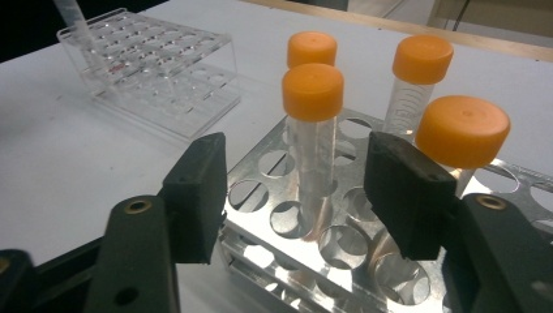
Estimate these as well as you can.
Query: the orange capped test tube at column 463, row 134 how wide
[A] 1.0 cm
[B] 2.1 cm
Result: B
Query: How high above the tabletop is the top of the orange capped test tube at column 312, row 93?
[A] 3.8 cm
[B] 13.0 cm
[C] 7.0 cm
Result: B
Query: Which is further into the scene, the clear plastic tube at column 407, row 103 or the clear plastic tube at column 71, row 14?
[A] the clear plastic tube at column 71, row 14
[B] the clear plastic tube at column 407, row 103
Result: A
